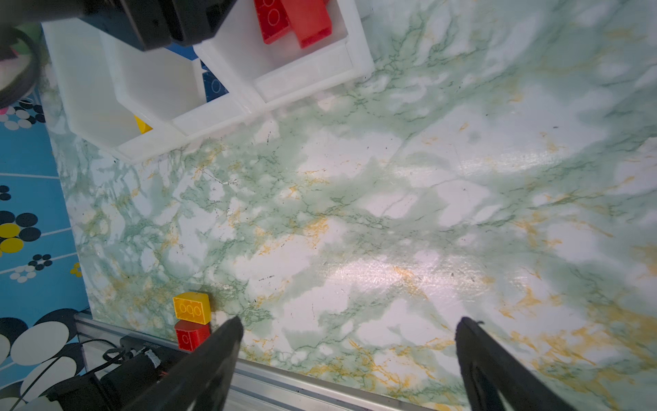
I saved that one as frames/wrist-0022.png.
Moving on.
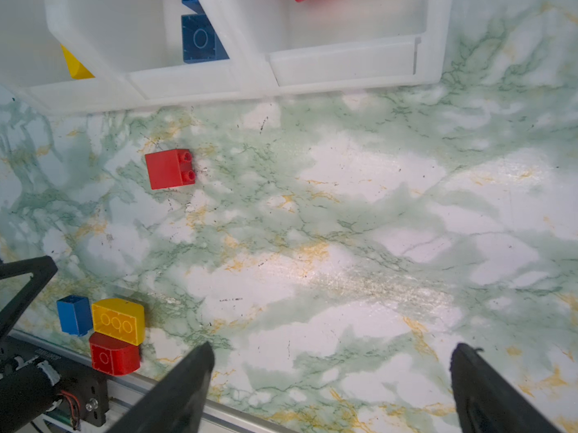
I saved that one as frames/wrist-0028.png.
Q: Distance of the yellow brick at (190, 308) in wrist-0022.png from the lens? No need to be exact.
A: Around 13 inches.
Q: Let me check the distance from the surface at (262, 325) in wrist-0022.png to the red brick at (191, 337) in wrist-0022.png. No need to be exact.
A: Around 5 inches.
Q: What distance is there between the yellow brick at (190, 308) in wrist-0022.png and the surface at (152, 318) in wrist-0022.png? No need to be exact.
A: Around 6 inches.
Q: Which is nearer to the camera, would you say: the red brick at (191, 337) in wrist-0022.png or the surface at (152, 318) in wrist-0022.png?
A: The red brick at (191, 337) in wrist-0022.png.
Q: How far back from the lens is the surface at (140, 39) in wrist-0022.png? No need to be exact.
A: Around 4 inches.
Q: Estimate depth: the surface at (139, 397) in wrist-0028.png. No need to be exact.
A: Around 14 inches.
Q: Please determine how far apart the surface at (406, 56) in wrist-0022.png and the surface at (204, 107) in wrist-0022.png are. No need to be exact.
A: Around 8 inches.
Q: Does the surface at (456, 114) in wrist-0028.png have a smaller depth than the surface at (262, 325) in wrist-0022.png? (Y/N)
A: Y.
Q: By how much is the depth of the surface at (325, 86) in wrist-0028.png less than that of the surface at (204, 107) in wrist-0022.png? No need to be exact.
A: 2 inches.
